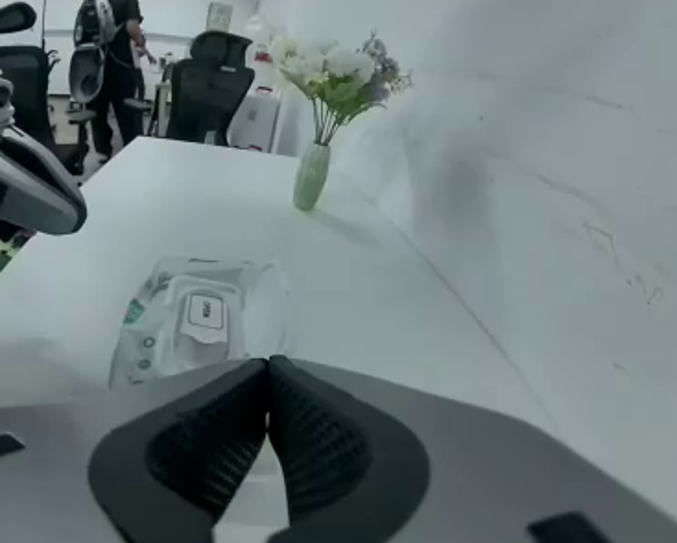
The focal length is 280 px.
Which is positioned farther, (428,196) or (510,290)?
(428,196)

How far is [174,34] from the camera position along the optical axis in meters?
2.927

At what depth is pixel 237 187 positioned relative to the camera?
1.724ft

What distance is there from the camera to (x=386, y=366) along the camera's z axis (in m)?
0.307

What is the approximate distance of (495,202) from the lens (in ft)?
1.303

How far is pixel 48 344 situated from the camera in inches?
6.39

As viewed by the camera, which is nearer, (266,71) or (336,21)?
(336,21)

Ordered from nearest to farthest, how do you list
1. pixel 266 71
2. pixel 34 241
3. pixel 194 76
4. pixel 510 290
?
pixel 34 241 → pixel 510 290 → pixel 194 76 → pixel 266 71

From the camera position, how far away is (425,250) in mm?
529

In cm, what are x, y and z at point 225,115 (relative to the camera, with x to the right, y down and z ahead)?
(-62.7, -90.7, 136.0)

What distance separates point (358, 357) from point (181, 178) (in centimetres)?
47.3

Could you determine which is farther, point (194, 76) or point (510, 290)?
point (194, 76)

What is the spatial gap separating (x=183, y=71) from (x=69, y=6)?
182.08 inches

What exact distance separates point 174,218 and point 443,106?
51.6 cm

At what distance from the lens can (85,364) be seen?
0.562 feet

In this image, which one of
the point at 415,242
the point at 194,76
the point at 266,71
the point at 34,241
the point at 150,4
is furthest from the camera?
the point at 150,4

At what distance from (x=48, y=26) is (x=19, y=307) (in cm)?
592.0

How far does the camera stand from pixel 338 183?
2.371 ft

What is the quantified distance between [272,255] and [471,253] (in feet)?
1.002

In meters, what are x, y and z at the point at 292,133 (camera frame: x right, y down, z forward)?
(-0.228, -0.748, 1.388)

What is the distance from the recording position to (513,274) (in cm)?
37.6

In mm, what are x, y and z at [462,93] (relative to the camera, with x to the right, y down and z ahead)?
(231, -293, 425)

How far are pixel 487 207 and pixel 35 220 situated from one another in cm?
51.7
